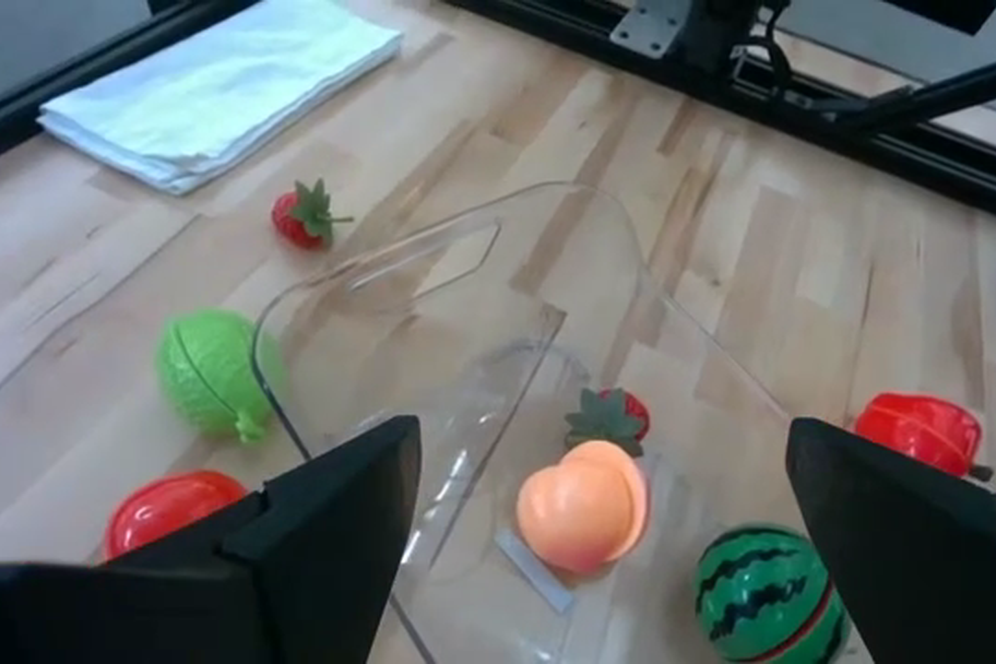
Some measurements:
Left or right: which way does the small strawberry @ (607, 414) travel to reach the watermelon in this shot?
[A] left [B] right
[B] right

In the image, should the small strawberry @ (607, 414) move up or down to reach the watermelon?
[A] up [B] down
[B] down

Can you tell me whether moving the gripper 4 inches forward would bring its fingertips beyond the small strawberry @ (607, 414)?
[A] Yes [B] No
[B] No

